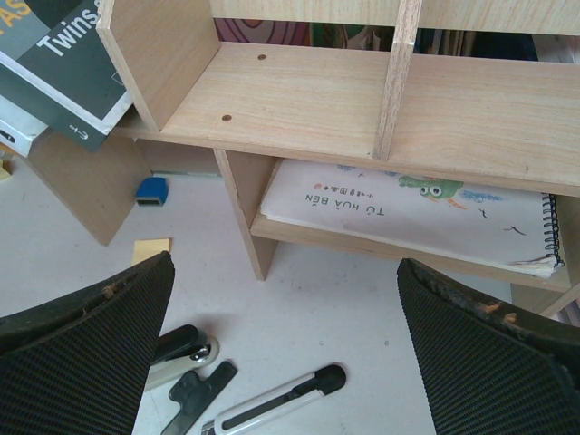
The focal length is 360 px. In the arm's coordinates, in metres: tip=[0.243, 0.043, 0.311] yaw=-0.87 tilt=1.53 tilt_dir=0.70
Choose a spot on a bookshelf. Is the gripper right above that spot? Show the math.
Bookshelf: pixel (484, 121)
Going straight down, the gripper lands at: (309, 406)
Gap right in the image ≈ 0.146 m
Gap up in the image ≈ 0.151 m
Image right, in the arm's axes = (cos(yaw), sin(yaw)) = (cos(-0.87), sin(-0.87)) = (0.645, -0.764)
Image up, in the arm's axes = (-sin(yaw), cos(yaw)) = (0.764, 0.645)
Move = gap right * image right + gap up * image up = 0.146 * (0.645, -0.764) + 0.151 * (0.764, 0.645) = (0.210, -0.014) m
Target = tip + move = (0.243, 0.043) + (0.210, -0.014) = (0.453, 0.029) m
Length of the move = sqrt(0.210^2 + (-0.014)^2) = 0.210 m
Lined up (within 0.02 m)? 0.210 >= 0.02, so no
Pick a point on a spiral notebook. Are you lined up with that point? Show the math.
Spiral notebook: pixel (504, 228)
Going straight down, the gripper lands at: (309, 406)
Gap right in the image ≈ 0.194 m
Gap up in the image ≈ 0.126 m
Image right, in the arm's axes = (cos(yaw), sin(yaw)) = (cos(-0.87), sin(-0.87)) = (0.645, -0.764)
Image up, in the arm's axes = (-sin(yaw), cos(yaw)) = (0.764, 0.645)
Move = gap right * image right + gap up * image up = 0.194 * (0.645, -0.764) + 0.126 * (0.764, 0.645) = (0.221, -0.067) m
Target = tip + move = (0.243, 0.043) + (0.221, -0.067) = (0.464, -0.024) m
Length of the move = sqrt(0.221^2 + (-0.067)^2) = 0.231 m
Lined up (within 0.02 m)? 0.231 >= 0.02, so no
